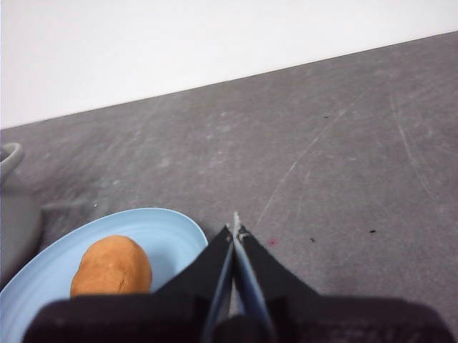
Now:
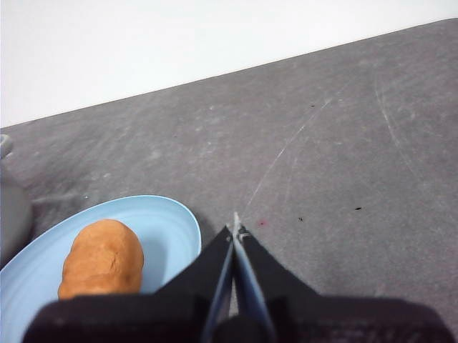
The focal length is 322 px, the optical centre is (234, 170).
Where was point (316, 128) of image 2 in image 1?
[329, 141]
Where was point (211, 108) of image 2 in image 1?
[222, 115]
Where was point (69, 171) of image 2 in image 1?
[79, 175]
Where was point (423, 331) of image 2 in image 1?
on the gripper
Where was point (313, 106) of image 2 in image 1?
[326, 118]
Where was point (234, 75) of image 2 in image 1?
[246, 80]
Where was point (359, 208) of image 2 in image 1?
[373, 231]
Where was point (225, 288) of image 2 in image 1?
on the gripper
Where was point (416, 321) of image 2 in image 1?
on the gripper
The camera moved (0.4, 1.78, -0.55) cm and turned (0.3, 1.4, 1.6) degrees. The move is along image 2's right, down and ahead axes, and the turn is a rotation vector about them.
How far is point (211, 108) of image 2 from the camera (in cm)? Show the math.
In image 1: (222, 115)
Lens distortion: small
With the camera's turn undone = (222, 115) rotated by (-0.3, -1.4, -1.6) degrees = (213, 117)
Shift in y = 117 - 108 = 9 px, too small to triangulate
Depth by eye ≈ 58.9 cm
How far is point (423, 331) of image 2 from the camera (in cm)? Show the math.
In image 1: it moves with the camera, so can't triangulate
Depth by eye ≈ 5.3 cm
